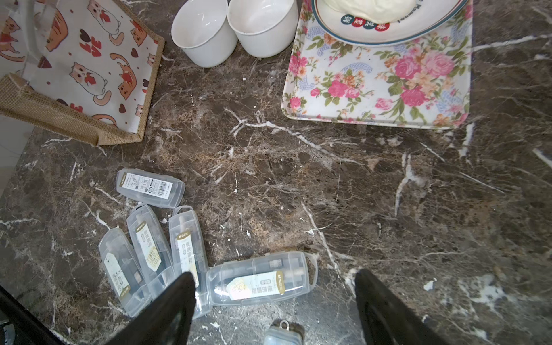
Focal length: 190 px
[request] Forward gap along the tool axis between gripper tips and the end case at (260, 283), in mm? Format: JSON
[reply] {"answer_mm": 86}
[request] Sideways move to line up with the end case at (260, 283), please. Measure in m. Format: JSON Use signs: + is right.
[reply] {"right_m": -0.018}
